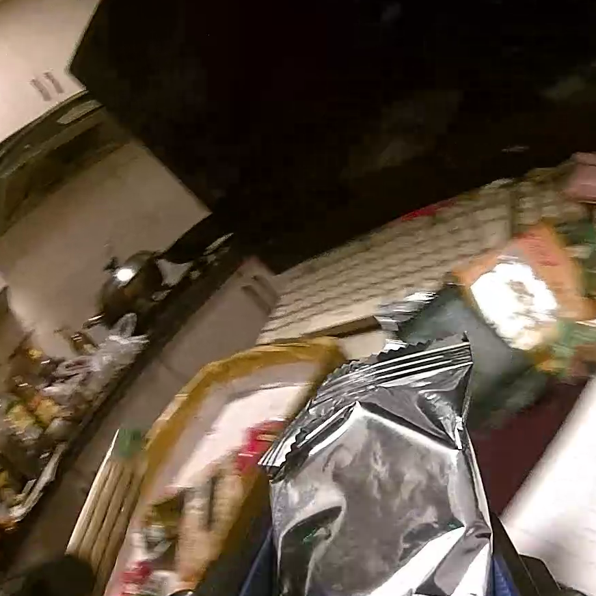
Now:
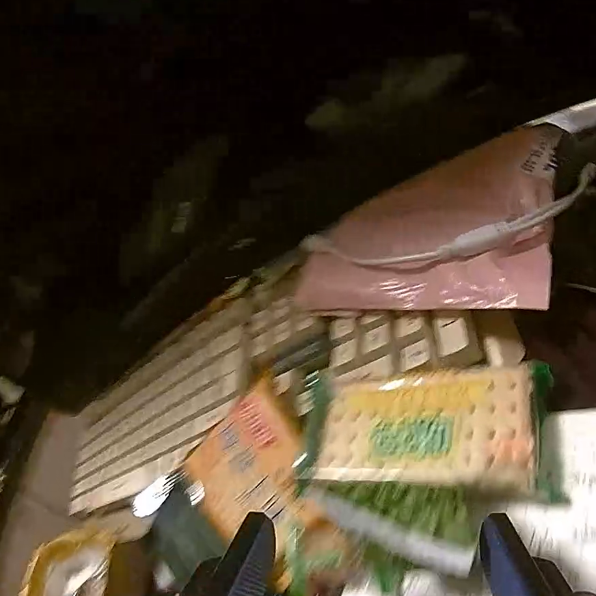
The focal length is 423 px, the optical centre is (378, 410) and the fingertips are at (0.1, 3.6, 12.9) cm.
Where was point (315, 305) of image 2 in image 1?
[585, 194]
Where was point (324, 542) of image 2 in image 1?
[594, 330]
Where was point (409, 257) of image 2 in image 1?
out of view
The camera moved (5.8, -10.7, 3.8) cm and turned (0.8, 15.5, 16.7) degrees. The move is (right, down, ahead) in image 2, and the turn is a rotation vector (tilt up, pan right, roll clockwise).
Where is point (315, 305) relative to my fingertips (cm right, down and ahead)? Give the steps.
In image 1: (585, 194)
Lens distortion: too large to triangulate
Depth ≈ 21.3 cm
Right of the camera ≈ -3.3 cm
Down from the camera ≈ -5.5 cm
Offset = (right, down, depth) - fingertips = (-3.3, -5.5, 21.3) - (0.1, 3.6, 12.9) = (-3.4, -9.1, 8.4) cm
Would closing now pinch that exact spot? no
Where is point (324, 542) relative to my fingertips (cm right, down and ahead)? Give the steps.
In image 1: (594, 330)
Lens distortion: too large to triangulate
Depth ≈ 16.0 cm
Right of the camera ≈ -2.1 cm
Down from the camera ≈ 5.2 cm
Offset = (right, down, depth) - fingertips = (-2.1, 5.2, 16.0) - (0.1, 3.6, 12.9) = (-2.2, 1.6, 3.1) cm
Would closing now pinch that exact spot? no
